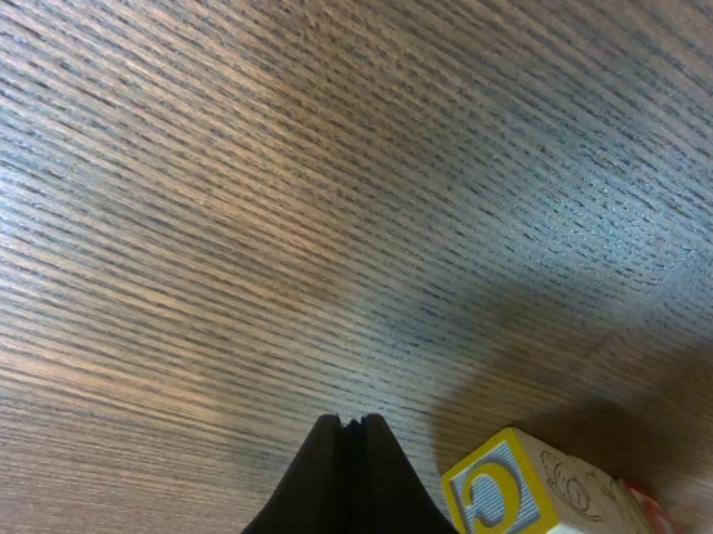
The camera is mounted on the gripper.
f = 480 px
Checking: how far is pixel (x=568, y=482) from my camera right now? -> I'd estimate 13.2 cm.
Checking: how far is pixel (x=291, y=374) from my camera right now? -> I'd estimate 11.6 cm.
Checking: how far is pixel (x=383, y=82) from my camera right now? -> I'd estimate 8.2 cm.
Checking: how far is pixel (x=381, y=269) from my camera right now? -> I'd estimate 10.3 cm.
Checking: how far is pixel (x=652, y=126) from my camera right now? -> I'd estimate 9.4 cm.
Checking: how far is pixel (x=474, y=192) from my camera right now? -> I'd estimate 9.6 cm.
